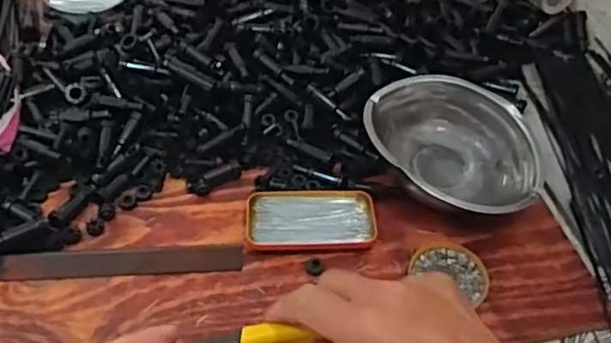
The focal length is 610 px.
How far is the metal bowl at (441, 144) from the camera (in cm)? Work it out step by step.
Opposite edges: (372, 143), (535, 144)
Real size ~ 19.4 cm
Size in pixels = sqrt((535 - 372)**2 + (144 - 143)**2) = 163 px
Distance = focal length * real size / size in pixels = 610 * 19.4 / 163 = 72.6 cm
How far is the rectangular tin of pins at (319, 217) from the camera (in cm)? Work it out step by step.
Opposite edges: (246, 222), (376, 218)
Real size ~ 14.8 cm
Size in pixels = sqrt((376 - 246)**2 + (222 - 218)**2) = 130 px
Distance = focal length * real size / size in pixels = 610 * 14.8 / 130 = 69.4 cm
